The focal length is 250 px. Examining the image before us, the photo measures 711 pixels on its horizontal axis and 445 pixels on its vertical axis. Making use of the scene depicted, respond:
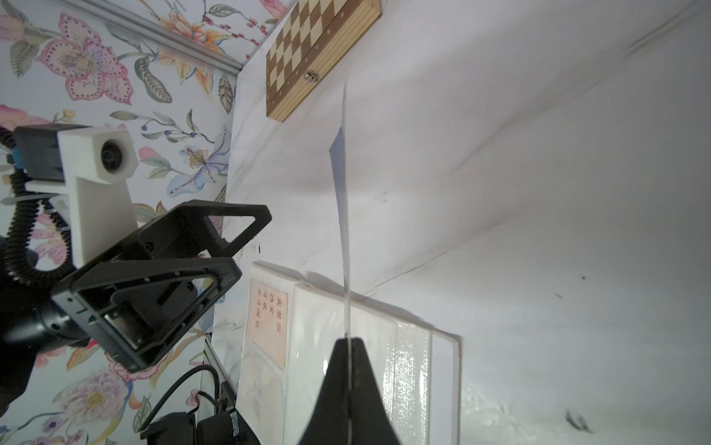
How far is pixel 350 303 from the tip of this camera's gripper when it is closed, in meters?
0.17

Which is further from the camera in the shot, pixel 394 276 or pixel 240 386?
pixel 240 386

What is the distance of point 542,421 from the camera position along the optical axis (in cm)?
14.2

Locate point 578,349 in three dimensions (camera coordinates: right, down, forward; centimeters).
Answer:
(12.5, 6.8, 13.4)

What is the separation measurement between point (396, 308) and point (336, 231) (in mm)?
111

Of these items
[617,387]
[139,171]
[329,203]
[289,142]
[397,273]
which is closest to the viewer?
[617,387]

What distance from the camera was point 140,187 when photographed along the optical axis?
2.018ft

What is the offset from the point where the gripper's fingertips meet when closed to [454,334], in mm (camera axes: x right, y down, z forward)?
(78, 32, 88)

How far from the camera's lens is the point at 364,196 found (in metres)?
0.27

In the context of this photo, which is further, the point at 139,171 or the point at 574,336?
the point at 139,171

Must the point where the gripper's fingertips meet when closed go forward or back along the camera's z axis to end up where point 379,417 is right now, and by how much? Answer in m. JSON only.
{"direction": "back", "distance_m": 0.035}

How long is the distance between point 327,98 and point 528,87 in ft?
0.78

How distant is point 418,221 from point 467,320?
79 millimetres

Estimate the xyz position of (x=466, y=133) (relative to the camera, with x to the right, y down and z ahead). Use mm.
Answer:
(91, -57, 190)

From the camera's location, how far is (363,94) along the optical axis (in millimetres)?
284

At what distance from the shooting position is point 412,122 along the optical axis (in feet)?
0.75

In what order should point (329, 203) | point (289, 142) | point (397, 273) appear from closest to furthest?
point (397, 273) → point (329, 203) → point (289, 142)

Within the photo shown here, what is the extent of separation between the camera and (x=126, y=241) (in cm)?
17.9

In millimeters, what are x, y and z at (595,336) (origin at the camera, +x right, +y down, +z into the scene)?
(129, 60, 129)

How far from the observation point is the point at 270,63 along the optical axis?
429 millimetres

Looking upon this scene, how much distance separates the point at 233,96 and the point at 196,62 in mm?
113

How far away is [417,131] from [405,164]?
28 mm

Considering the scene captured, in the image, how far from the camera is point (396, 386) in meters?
0.21

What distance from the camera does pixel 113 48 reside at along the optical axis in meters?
0.57

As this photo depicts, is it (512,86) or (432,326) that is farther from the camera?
(432,326)

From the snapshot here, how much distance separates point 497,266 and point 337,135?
224 mm

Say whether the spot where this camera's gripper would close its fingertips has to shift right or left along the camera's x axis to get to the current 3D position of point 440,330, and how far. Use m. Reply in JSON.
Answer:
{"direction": "right", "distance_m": 0.071}
